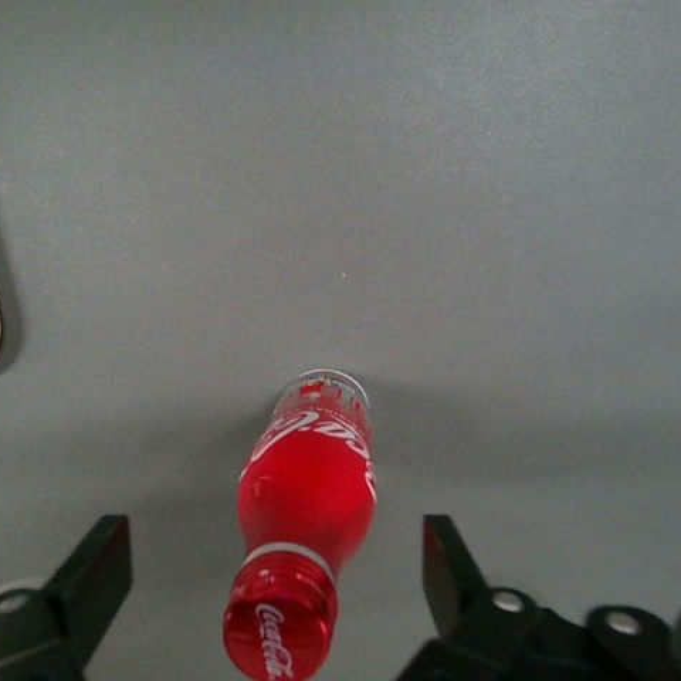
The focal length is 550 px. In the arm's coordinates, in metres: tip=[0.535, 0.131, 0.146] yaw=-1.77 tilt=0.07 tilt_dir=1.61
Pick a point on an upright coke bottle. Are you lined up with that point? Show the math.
Upright coke bottle: pixel (309, 519)
Spot straight below the gripper: (270, 529)
Error right in the image: about 0.011 m
Error up in the image: about -0.004 m
Image right, in the arm's axes = (cos(yaw), sin(yaw)) = (cos(-1.77), sin(-1.77)) = (-0.198, -0.980)
Image up, in the arm's axes = (-sin(yaw), cos(yaw)) = (0.980, -0.198)
Move = error right * image right + error up * image up = 0.011 * (-0.198, -0.980) + (-0.004) * (0.980, -0.198) = (-0.006, -0.010) m
Goal = tip + move = (0.535, 0.131) + (-0.006, -0.010) = (0.529, 0.121) m
Distance to move = sqrt((-0.006)^2 + (-0.010)^2) = 0.012 m
Lined up (within 0.02 m)? 0.012 < 0.02, so yes
